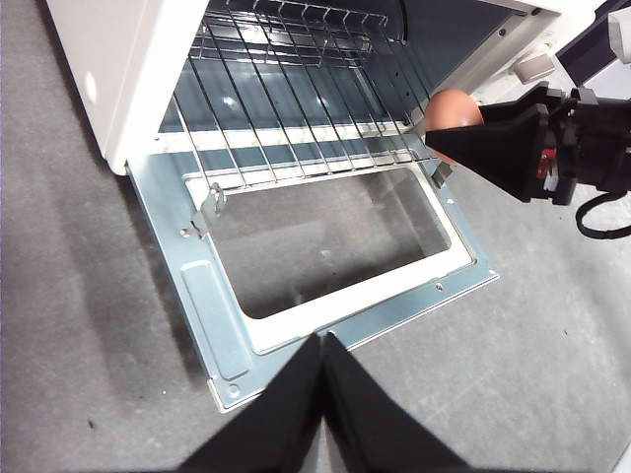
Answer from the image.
**Is the egg left or right of the robot hand?**
right

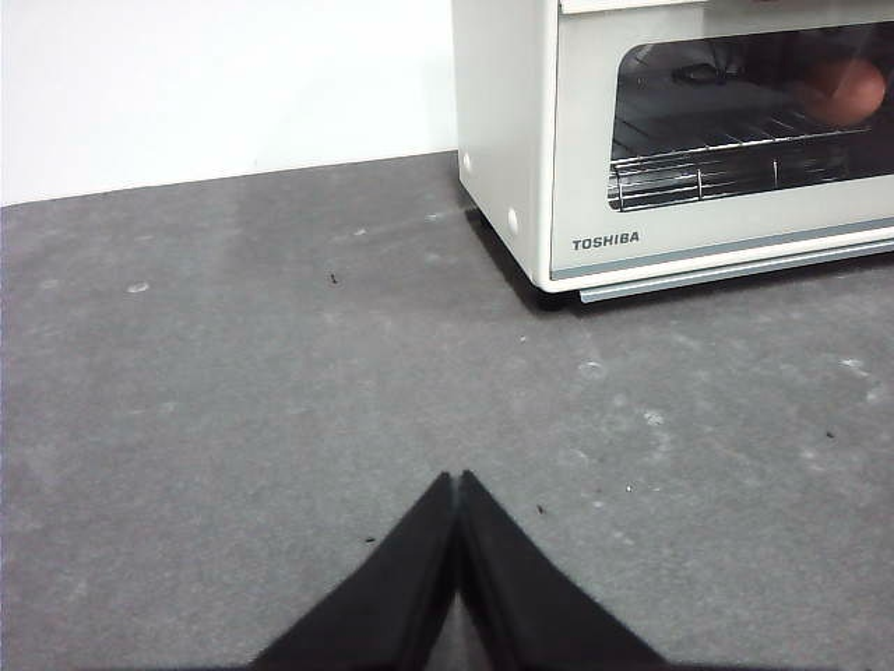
**Is the egg at (847, 91) left or right of the robot hand?**
right

